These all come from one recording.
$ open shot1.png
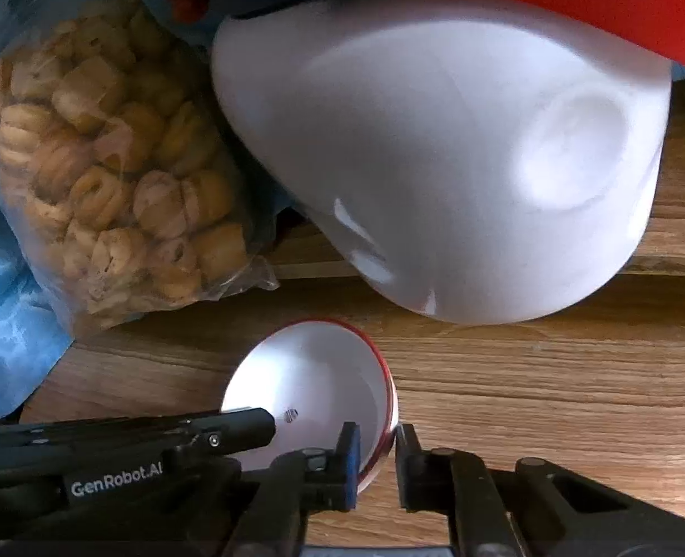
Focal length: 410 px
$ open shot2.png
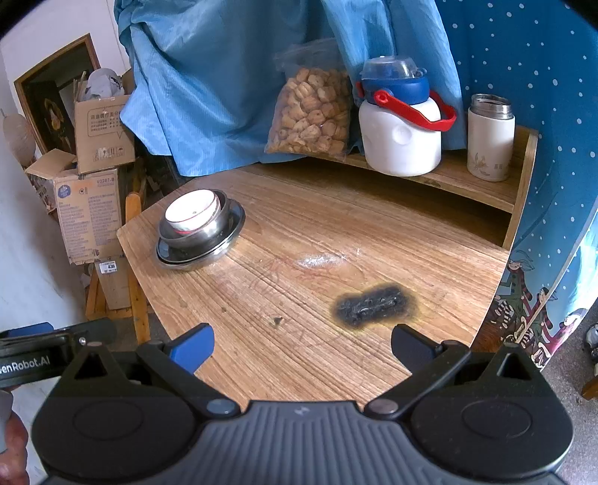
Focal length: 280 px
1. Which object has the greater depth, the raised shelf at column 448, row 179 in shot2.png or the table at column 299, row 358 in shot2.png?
the raised shelf
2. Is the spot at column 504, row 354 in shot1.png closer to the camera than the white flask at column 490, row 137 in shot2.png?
yes
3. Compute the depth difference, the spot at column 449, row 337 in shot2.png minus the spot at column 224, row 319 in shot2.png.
-3.2 inches
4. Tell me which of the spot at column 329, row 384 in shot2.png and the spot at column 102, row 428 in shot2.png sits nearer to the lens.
the spot at column 102, row 428 in shot2.png
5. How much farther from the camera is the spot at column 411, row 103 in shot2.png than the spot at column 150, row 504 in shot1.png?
8.2 inches
